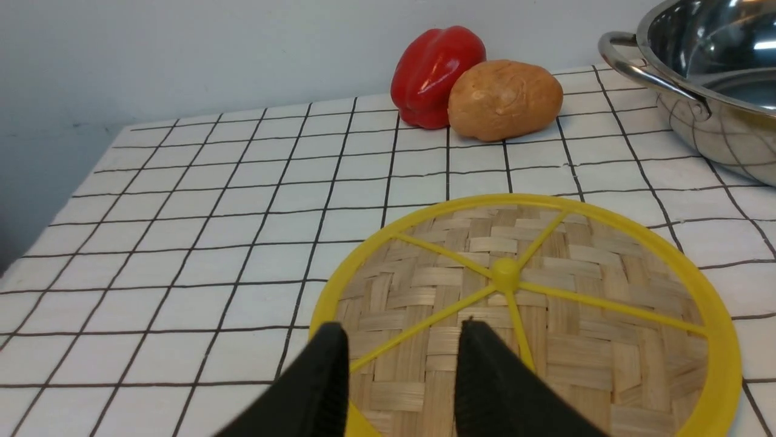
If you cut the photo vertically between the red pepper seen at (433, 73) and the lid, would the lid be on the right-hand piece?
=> Yes
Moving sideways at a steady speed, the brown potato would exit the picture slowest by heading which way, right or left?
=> Left
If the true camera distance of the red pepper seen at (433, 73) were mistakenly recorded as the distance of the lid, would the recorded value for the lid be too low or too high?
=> Too high
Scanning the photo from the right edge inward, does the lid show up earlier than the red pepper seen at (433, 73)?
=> Yes
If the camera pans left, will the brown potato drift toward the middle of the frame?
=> No
